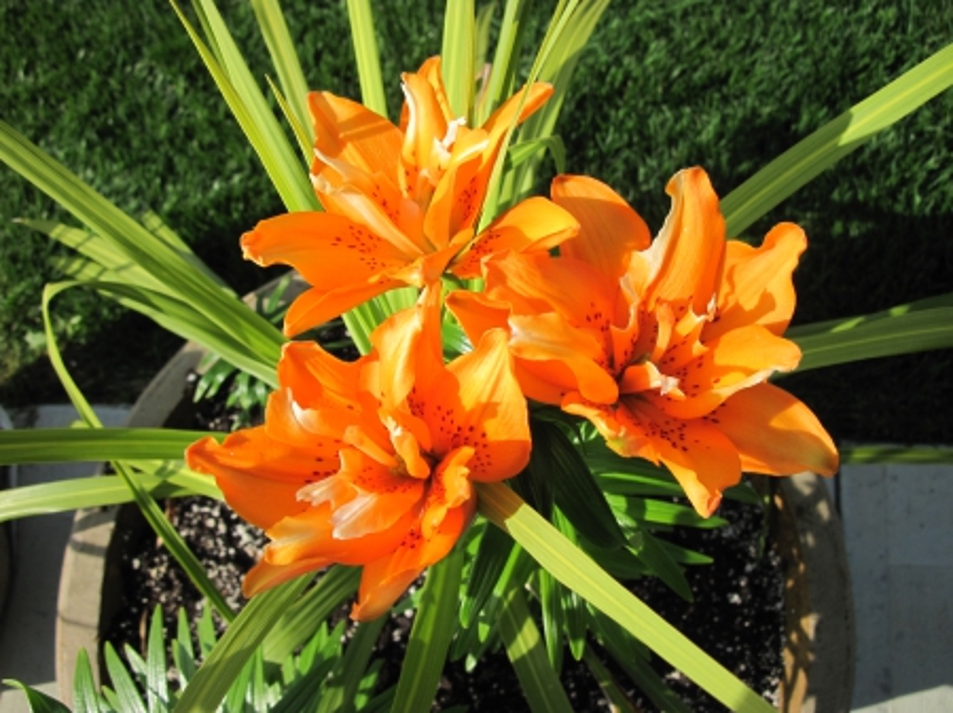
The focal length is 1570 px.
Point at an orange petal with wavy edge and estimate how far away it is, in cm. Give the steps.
Position in the image: (668, 447)
Endpoints: (568, 398), (738, 481)
Apparent span = sqrt((738 - 568)**2 + (481 - 398)**2) = 189 px
Real span ~ 8.3 cm
Distance from the camera = focal length * real span / apparent span = 1570 * 8.3 / 189 = 68.9 cm
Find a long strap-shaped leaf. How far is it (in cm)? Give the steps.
Position in the image: (128, 477)
Endpoints: (43, 290), (225, 616)
Apparent span = sqrt((225 - 43)**2 + (616 - 290)**2) = 373 px
Real span ~ 20.9 cm
Distance from the camera = focal length * real span / apparent span = 1570 * 20.9 / 373 = 88.0 cm
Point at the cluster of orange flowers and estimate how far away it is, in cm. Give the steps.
Position in the image: (524, 331)
Endpoints: (193, 445), (790, 293)
Apparent span = sqrt((790 - 193)**2 + (445 - 293)**2) = 616 px
Real span ~ 27.8 cm
Distance from the camera = focal length * real span / apparent span = 1570 * 27.8 / 616 = 70.9 cm
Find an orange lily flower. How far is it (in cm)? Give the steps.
Position in the image: (659, 337)
Endpoints: (494, 257), (837, 464)
Apparent span = sqrt((837 - 494)**2 + (464 - 257)**2) = 401 px
Real span ~ 18.1 cm
Distance from the camera = focal length * real span / apparent span = 1570 * 18.1 / 401 = 70.9 cm
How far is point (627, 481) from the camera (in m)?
0.95
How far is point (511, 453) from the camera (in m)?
0.70
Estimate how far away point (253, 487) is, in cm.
70.7
